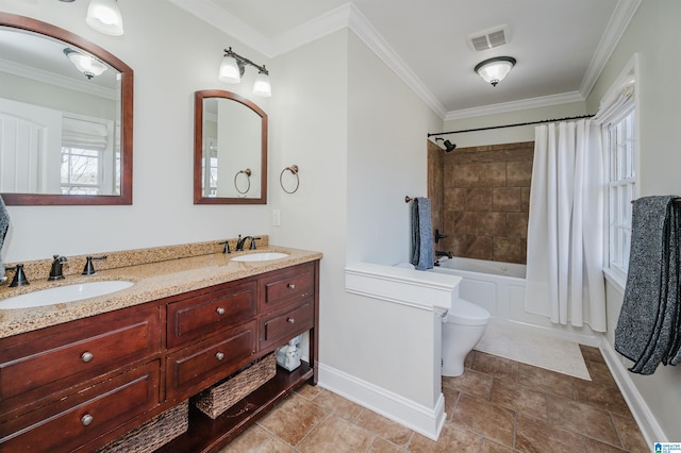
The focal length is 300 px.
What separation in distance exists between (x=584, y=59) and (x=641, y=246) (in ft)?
6.43

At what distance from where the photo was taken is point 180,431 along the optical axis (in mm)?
1419

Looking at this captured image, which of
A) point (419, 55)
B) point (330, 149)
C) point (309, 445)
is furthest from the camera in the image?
point (419, 55)

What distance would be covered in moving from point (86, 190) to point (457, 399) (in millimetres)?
2378

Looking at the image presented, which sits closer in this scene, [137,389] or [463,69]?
[137,389]

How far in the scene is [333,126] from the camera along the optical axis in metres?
1.94

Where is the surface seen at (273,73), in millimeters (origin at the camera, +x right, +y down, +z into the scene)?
(-508, -1166, 2260)

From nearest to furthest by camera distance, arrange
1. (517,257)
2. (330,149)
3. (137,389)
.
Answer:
(137,389)
(330,149)
(517,257)

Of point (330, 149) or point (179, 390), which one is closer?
point (179, 390)

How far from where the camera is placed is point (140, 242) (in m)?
1.59

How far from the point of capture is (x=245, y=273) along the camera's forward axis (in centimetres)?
147

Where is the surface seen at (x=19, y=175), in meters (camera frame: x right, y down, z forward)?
(-1.34, -0.21, 1.23)

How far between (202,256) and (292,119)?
1135mm

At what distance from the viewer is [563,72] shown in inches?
106

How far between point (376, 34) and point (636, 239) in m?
1.95

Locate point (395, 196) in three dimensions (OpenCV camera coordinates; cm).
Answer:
(48, -26, 257)

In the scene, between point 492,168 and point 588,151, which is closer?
point 588,151

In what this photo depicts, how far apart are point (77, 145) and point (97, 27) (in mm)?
526

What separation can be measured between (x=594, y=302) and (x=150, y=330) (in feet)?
10.7

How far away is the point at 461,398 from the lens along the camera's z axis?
1899 millimetres

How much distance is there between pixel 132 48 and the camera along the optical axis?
5.02 ft

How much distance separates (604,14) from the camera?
1.87m

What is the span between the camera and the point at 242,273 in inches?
57.1
